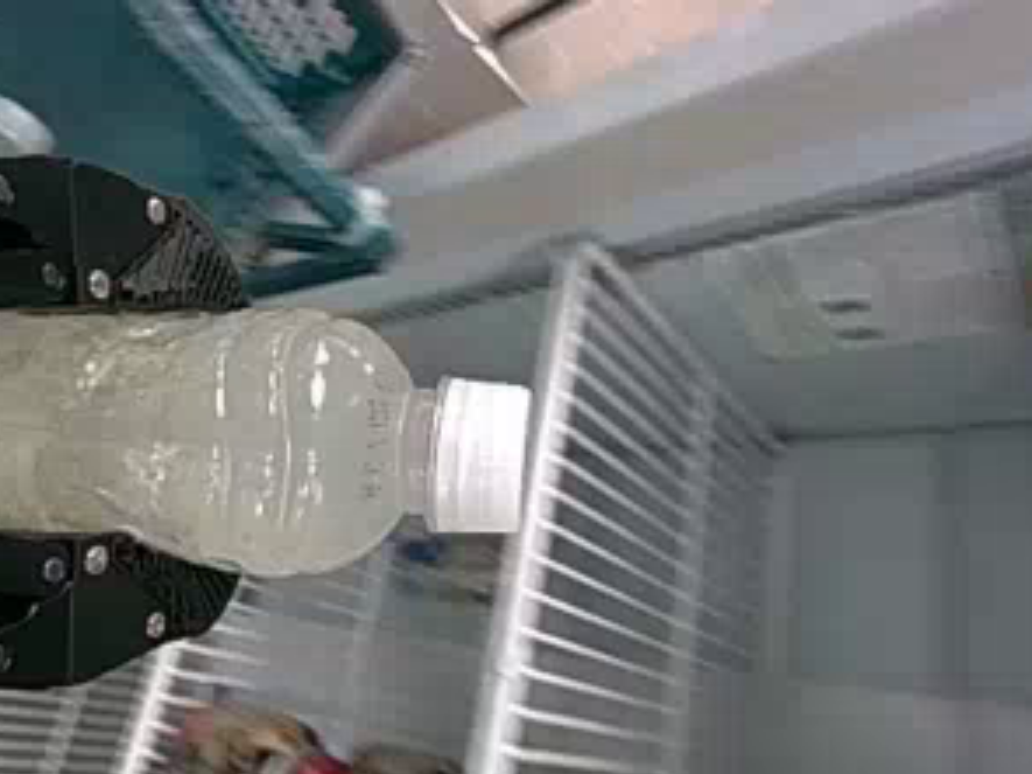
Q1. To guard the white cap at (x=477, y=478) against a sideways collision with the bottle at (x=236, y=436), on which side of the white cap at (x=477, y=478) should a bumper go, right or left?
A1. Left

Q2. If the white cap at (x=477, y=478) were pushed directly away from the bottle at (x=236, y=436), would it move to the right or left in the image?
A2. Right

